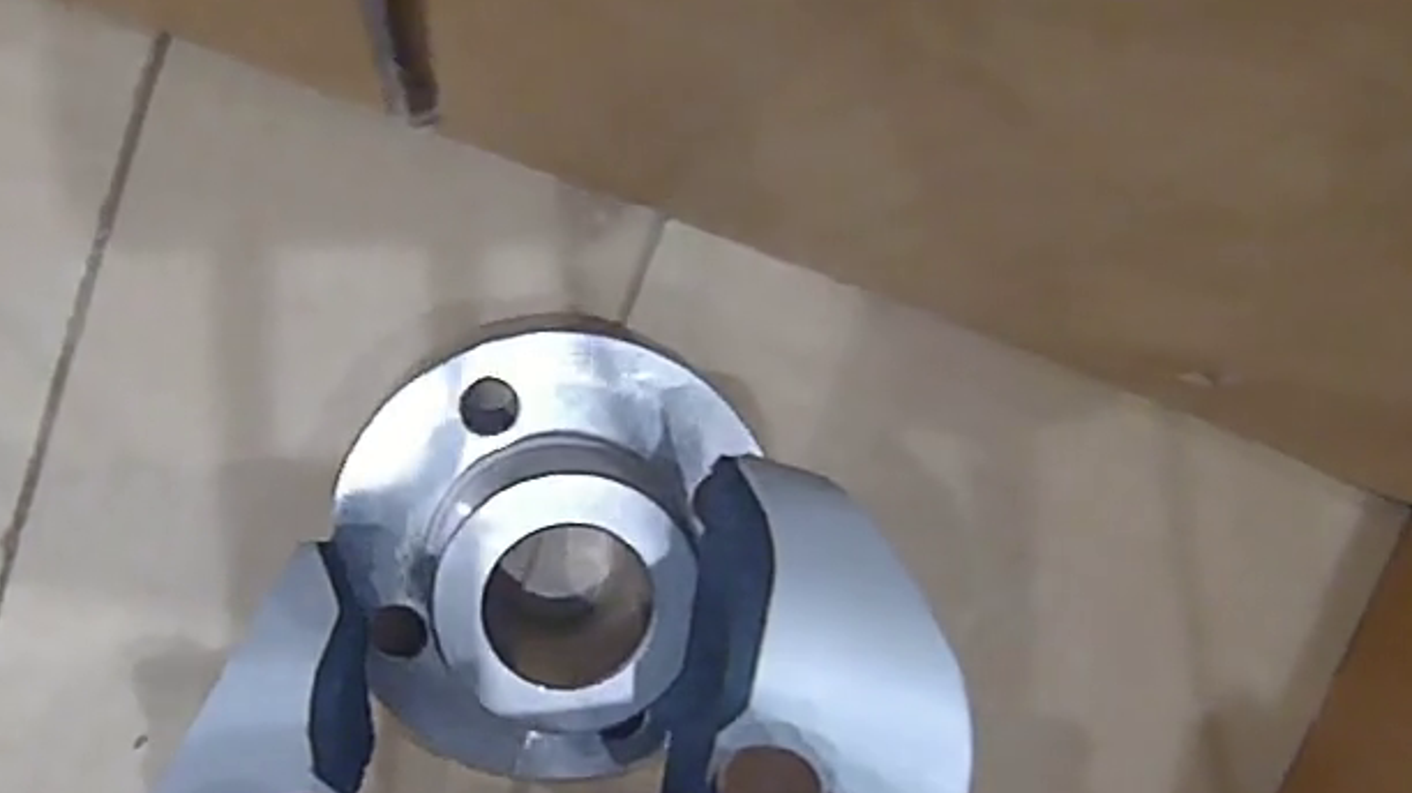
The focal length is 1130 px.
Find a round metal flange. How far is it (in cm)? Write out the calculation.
Position in the image: (513, 503)
Endpoints: (449, 756), (592, 327)
Span in the image = √((592 − 449)² + (756 − 327)²) = 452 px
True span ≈ 5.3 cm
Depth = focal length × true span / span in the image = 1130 × 5.3 / 452 = 13.2 cm
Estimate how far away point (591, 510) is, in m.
0.123
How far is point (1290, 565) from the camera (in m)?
0.155
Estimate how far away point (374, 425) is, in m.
0.136
